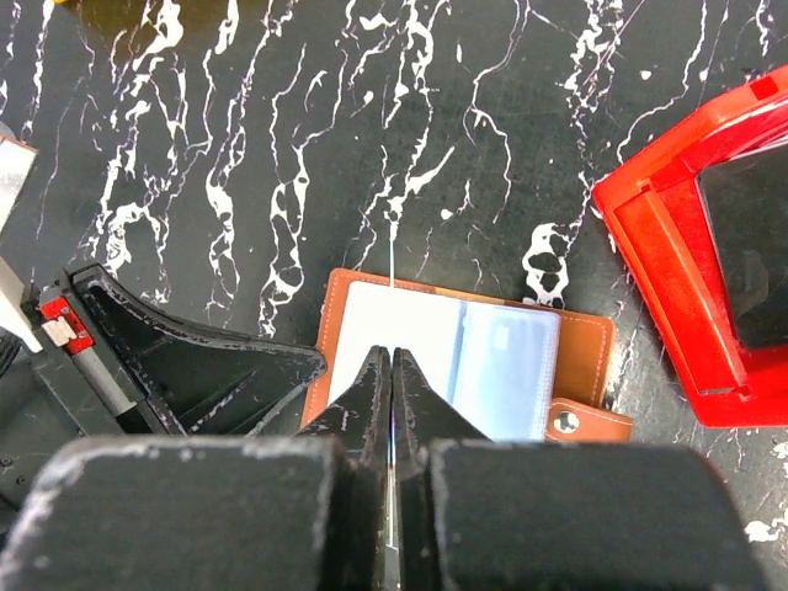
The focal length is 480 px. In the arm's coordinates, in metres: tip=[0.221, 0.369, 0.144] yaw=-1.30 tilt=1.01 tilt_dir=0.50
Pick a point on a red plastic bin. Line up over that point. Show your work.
Red plastic bin: pixel (649, 203)
Going straight down, the gripper lands at: (457, 357)
Offset right in the image ≈ 0.086 m
Offset up in the image ≈ 0.065 m
Image right, in the arm's axes = (cos(yaw), sin(yaw)) = (cos(-1.30), sin(-1.30)) = (0.267, -0.964)
Image up, in the arm's axes = (-sin(yaw), cos(yaw)) = (0.964, 0.267)
Move = offset right · image right + offset up · image up = 0.086 · (0.267, -0.964) + 0.065 · (0.964, 0.267) = (0.086, -0.066) m
Target = tip + move = (0.221, 0.369) + (0.086, -0.066) = (0.307, 0.303) m
Length of the move = √(0.086² + (-0.066)²) = 0.108 m
Lined up already (within 0.02 m)? 0.108 ≥ 0.02, so no
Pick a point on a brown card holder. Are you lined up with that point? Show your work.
Brown card holder: pixel (586, 335)
Going straight down, the gripper lands at: (457, 357)
Offset right in the image ≈ 0.059 m
Offset up in the image ≈ 0.011 m
Image right, in the arm's axes = (cos(yaw), sin(yaw)) = (cos(-1.30), sin(-1.30)) = (0.267, -0.964)
Image up, in the arm's axes = (-sin(yaw), cos(yaw)) = (0.964, 0.267)
Move = offset right · image right + offset up · image up = 0.059 · (0.267, -0.964) + 0.011 · (0.964, 0.267) = (0.026, -0.054) m
Target = tip + move = (0.221, 0.369) + (0.026, -0.054) = (0.247, 0.315) m
Length of the move = √(0.026² + (-0.054)²) = 0.060 m
Lined up (within 0.02 m)? 0.060 ≥ 0.02, so no
